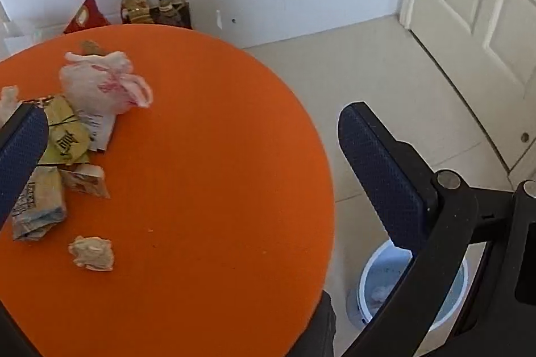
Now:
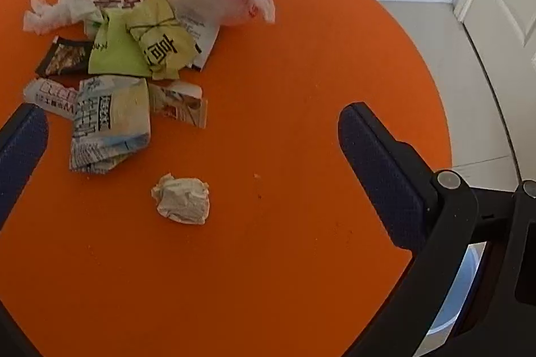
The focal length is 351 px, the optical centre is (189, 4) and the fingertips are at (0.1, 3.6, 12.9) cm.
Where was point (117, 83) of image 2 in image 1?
[38, 172]
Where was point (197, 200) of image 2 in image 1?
[103, 253]
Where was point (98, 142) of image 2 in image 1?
[28, 218]
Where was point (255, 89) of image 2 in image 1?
[146, 161]
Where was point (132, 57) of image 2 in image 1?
[47, 150]
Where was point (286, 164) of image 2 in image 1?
[173, 218]
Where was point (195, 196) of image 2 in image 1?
[100, 250]
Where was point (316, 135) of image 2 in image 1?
[198, 191]
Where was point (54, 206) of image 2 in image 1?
[8, 267]
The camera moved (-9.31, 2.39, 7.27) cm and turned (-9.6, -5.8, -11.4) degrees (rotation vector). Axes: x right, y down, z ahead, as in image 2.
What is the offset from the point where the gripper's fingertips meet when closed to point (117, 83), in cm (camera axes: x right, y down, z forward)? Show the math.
Match in image 1: (38, 172)
Lens distortion: too large to triangulate
Depth ≈ 28.3 cm
Right of the camera ≈ -6.0 cm
Down from the camera ≈ 6.6 cm
Offset = (right, down, depth) - fingertips = (-6.0, 6.6, 28.3) - (0.1, 3.6, 12.9) = (-6.1, 3.0, 15.4) cm
Would the fingertips close on that exact spot? no
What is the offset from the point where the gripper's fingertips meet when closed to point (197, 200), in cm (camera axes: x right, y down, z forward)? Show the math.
Match in image 1: (103, 253)
Lens distortion: too large to triangulate
Depth ≈ 20.2 cm
Right of the camera ≈ 0.5 cm
Down from the camera ≈ 12.7 cm
Offset = (right, down, depth) - fingertips = (0.5, 12.7, 20.2) - (0.1, 3.6, 12.9) = (0.4, 9.1, 7.3) cm
Would the fingertips close on that exact spot? no
